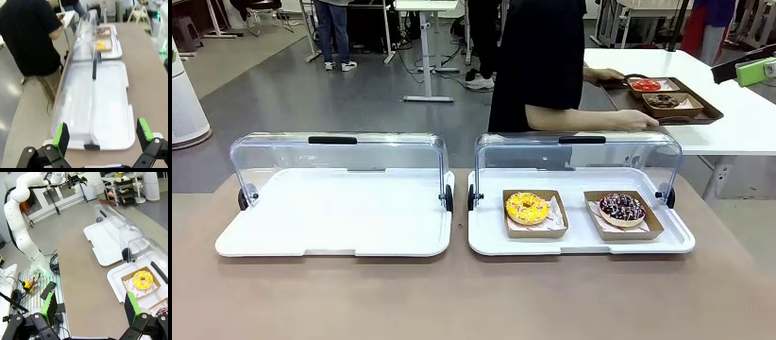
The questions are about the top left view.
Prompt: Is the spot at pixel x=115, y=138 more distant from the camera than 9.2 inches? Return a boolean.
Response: true

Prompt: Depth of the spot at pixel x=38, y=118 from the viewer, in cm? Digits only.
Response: 155.4

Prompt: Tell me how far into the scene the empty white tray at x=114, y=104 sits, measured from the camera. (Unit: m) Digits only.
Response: 0.527

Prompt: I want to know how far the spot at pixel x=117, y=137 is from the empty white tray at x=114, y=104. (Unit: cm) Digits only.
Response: 14.5

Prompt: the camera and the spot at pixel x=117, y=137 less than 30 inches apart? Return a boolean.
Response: true

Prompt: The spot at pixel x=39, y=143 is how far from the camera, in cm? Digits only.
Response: 132.3

